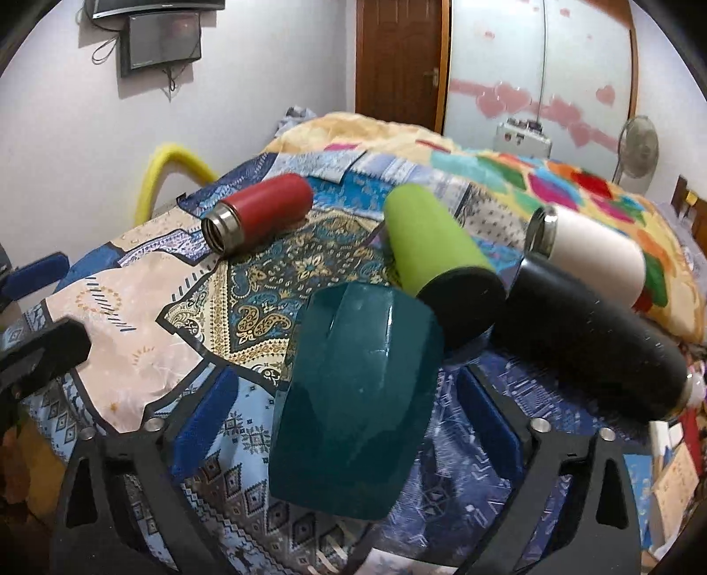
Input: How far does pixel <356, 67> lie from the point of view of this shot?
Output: around 203.9 cm
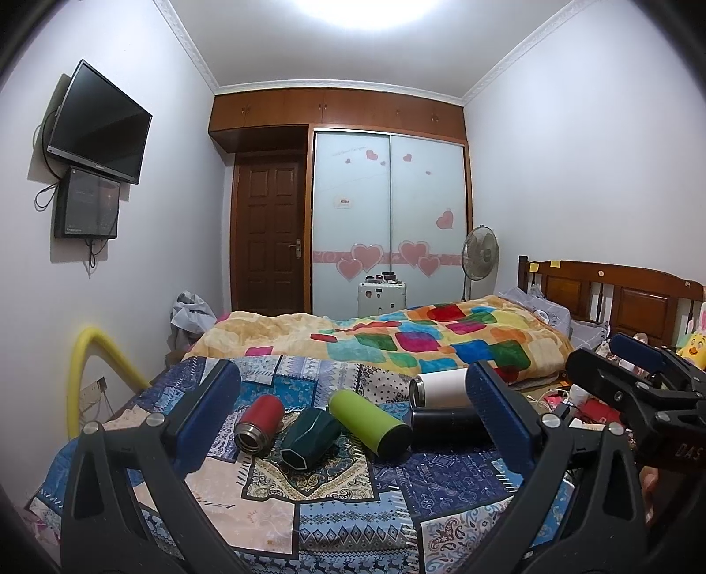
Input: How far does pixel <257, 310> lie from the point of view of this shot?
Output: around 291.2 cm
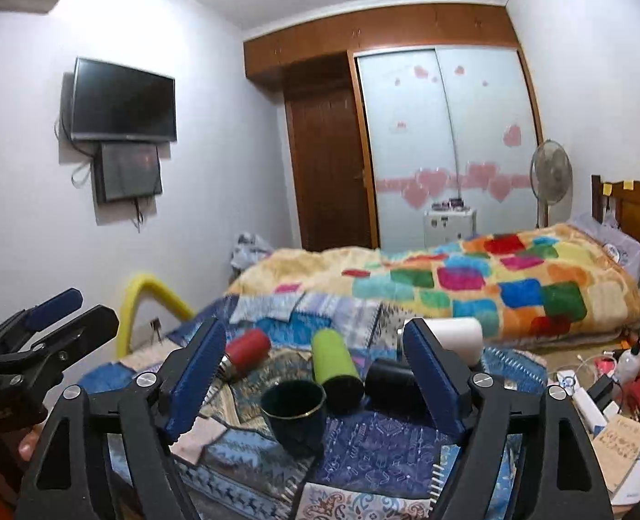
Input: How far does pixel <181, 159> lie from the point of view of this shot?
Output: around 159.3 cm
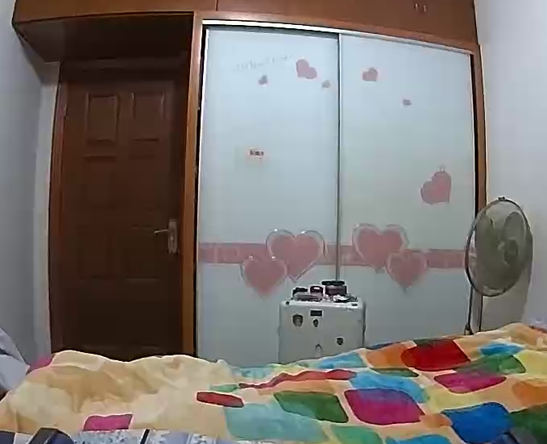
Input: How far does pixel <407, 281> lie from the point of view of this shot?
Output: around 246.9 cm
